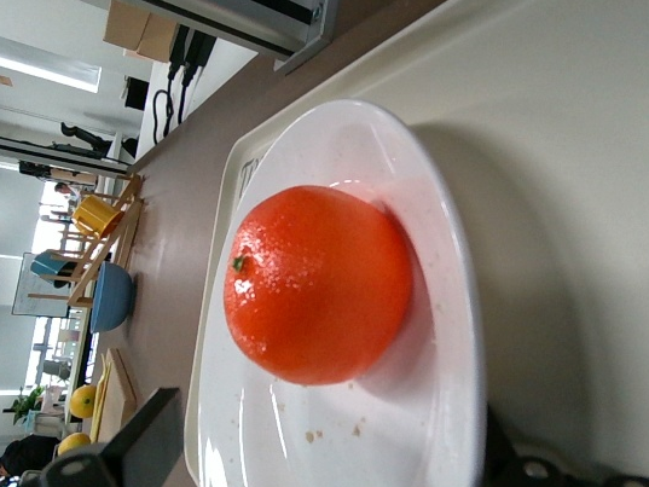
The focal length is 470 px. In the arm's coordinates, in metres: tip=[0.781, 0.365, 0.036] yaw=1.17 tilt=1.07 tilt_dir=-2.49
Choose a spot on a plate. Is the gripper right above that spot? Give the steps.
Plate: pixel (386, 444)
Where the gripper would land: (387, 400)
Gap right in the image: about -0.001 m
Gap up in the image: about -0.015 m
Image right, in the arm's axes = (cos(yaw), sin(yaw)) = (cos(1.17), sin(1.17)) = (0.390, 0.921)
Image up, in the arm's axes = (-sin(yaw), cos(yaw)) = (-0.921, 0.390)
Move = gap right * image right + gap up * image up = -0.001 * (0.390, 0.921) + (-0.015) * (-0.921, 0.390) = (0.013, -0.007) m
Goal = tip + move = (0.781, 0.365) + (0.013, -0.007) = (0.794, 0.358) m
Length of the move = sqrt(0.013^2 + (-0.007)^2) = 0.015 m
Lined up (within 0.02 m)? 0.015 < 0.02, so yes
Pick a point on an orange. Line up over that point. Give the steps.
Orange: pixel (319, 272)
Where the gripper would land: (387, 400)
Gap right in the image: about 0.023 m (measured in the arm's xy plane; from this camera angle, the point appears left of the landing spot)
Gap up in the image: about 0.040 m
Image right, in the arm's axes = (cos(yaw), sin(yaw)) = (cos(1.17), sin(1.17)) = (0.390, 0.921)
Image up, in the arm's axes = (-sin(yaw), cos(yaw)) = (-0.921, 0.390)
Move = gap right * image right + gap up * image up = 0.023 * (0.390, 0.921) + 0.040 * (-0.921, 0.390) = (-0.028, 0.037) m
Goal = tip + move = (0.781, 0.365) + (-0.028, 0.037) = (0.753, 0.402) m
Length of the move = sqrt((-0.028)^2 + 0.037^2) = 0.046 m
Lined up to begin with (within 0.02 m)? 0.046 >= 0.02, so no
